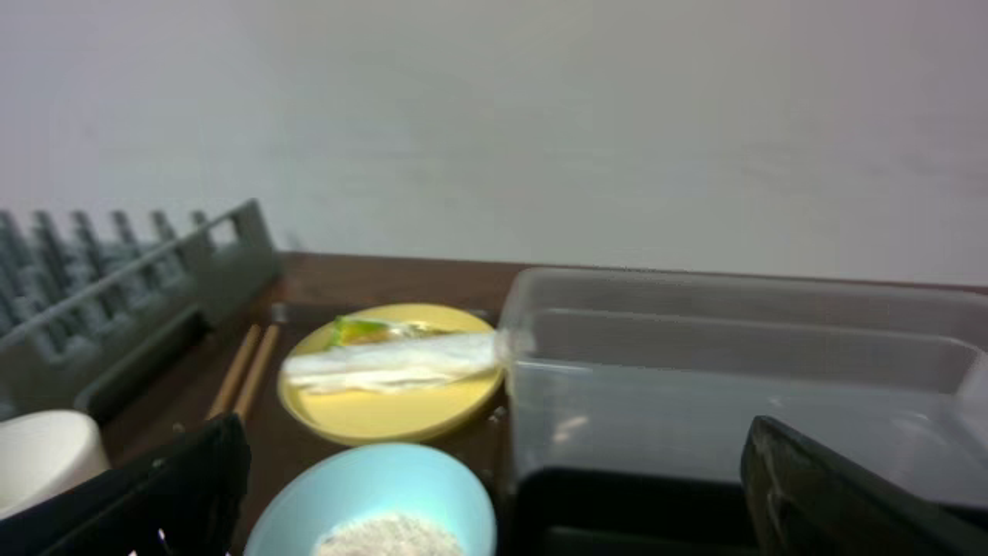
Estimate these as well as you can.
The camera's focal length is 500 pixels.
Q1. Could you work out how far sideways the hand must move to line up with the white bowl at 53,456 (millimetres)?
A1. Left: 234 mm

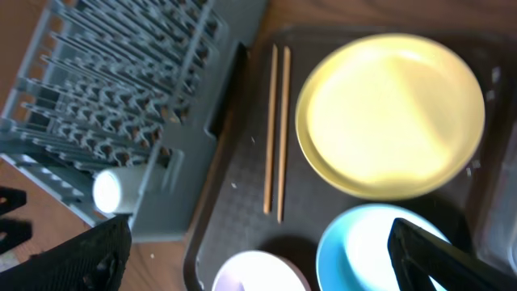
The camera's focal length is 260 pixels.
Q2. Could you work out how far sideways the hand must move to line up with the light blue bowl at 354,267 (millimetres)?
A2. Right: 104 mm

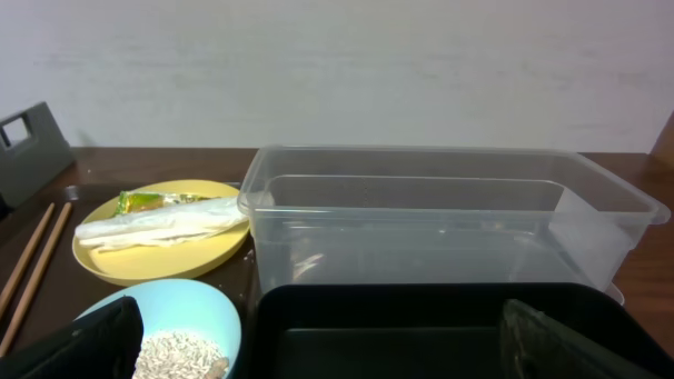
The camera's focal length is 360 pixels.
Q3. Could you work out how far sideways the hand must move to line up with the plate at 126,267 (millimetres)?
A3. Left: 189 mm

